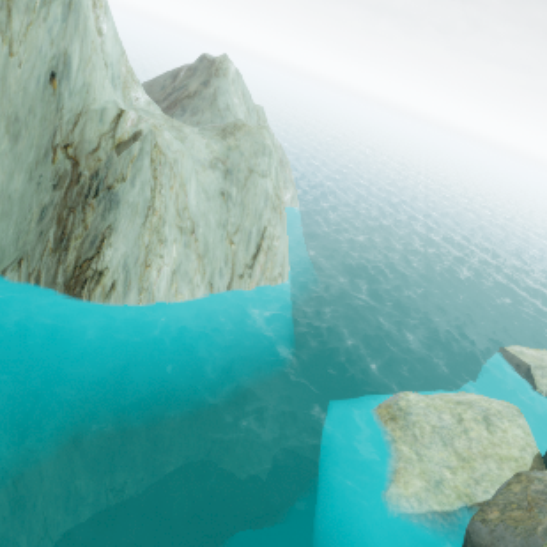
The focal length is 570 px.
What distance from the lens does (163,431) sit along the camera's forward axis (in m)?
22.8

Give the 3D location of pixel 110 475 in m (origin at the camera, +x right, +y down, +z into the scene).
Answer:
(-6.06, 7.44, 21.22)

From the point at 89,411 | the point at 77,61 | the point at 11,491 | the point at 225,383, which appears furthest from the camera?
the point at 225,383

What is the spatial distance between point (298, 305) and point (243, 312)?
11843mm

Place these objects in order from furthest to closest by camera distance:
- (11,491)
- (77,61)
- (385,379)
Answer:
(385,379) > (77,61) > (11,491)

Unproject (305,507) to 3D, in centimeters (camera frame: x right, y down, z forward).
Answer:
(111, 828, 2058)

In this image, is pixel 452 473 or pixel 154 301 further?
pixel 154 301

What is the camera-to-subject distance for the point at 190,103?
34.0m

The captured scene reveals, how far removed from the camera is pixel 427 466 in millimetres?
18170

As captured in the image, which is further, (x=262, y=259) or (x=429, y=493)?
(x=262, y=259)

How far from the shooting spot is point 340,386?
41.9 meters

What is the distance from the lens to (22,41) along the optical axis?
18.1m

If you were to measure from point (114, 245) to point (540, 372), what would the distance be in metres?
21.0

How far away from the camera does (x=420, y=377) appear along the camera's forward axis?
5048 centimetres

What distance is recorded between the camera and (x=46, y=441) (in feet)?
62.1

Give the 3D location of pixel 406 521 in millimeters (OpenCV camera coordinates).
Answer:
(3605, 6732, 15860)

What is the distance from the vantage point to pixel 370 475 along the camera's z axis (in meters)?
17.5

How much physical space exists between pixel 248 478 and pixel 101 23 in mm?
20594

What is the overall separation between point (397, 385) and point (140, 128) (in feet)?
124

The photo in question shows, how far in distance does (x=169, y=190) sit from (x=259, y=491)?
14.0 m

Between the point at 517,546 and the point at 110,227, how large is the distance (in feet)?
50.7

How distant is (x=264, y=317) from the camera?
89.6 ft
